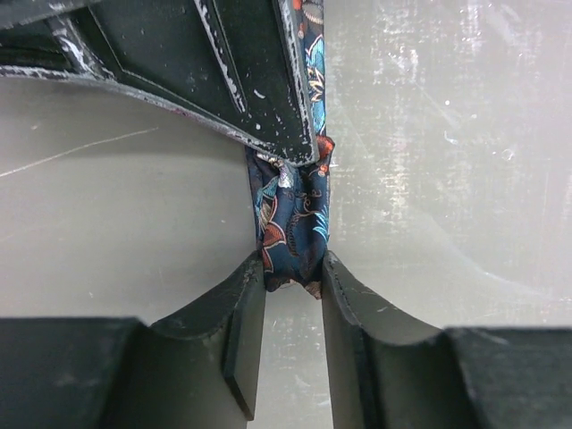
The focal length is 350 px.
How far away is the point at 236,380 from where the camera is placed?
2.86 inches

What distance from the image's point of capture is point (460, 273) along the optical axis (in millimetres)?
168

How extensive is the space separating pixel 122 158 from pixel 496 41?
6.89 inches

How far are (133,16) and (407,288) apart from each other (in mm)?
154

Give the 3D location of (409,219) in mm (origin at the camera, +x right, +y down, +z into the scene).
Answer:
(56, 2, 164)

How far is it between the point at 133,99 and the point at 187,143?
0.100 ft

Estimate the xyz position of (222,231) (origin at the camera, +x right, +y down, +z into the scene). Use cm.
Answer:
(-3.2, 0.8, 16.5)

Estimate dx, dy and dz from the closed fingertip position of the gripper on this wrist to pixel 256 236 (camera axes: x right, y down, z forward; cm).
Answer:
(-1.7, -0.9, 1.2)

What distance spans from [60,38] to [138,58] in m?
0.020

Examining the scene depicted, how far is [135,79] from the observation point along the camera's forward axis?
4.20 inches

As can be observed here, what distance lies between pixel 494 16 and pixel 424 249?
0.351 ft

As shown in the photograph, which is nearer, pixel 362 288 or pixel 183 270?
pixel 362 288

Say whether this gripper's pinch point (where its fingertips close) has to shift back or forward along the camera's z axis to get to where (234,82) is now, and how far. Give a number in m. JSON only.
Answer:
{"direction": "back", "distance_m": 0.035}

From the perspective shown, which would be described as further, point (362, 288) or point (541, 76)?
point (541, 76)

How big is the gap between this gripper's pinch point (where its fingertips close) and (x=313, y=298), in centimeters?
3.2

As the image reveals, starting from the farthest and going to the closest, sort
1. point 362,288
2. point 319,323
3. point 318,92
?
point 319,323 → point 318,92 → point 362,288

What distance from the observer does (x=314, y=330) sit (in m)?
0.173

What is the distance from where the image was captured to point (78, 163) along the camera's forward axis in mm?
160

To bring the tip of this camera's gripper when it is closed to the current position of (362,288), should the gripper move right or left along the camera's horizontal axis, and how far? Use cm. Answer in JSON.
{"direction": "right", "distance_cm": 2.0}

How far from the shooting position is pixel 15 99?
15.5 cm

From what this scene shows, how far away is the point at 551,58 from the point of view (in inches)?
6.01

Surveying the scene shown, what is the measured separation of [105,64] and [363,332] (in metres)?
0.101

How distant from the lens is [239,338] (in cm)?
7.8

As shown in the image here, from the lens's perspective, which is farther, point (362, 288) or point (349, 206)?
point (349, 206)

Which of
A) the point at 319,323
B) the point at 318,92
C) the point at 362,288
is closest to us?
the point at 362,288

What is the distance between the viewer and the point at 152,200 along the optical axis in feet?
0.534

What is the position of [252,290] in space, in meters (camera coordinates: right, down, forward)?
(-0.011, 0.022, 0.100)
